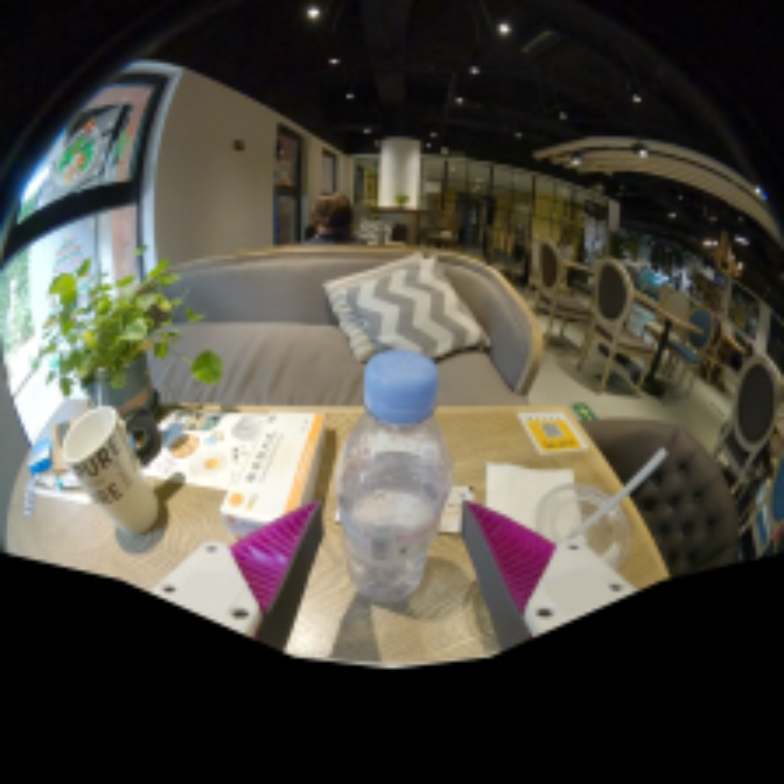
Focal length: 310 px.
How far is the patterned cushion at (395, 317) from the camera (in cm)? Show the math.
Physical size: about 43.3 cm
Edge pixels: (347, 333), (457, 297)
Apparent size = sqrt((457 - 347)^2 + (333 - 297)^2) = 116 px
Depth = focal length * physical size / apparent size = 310 * 43.3 / 116 = 115.7 cm
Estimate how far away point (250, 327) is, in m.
1.239
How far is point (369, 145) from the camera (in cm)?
436.3
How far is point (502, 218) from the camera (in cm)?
509.7
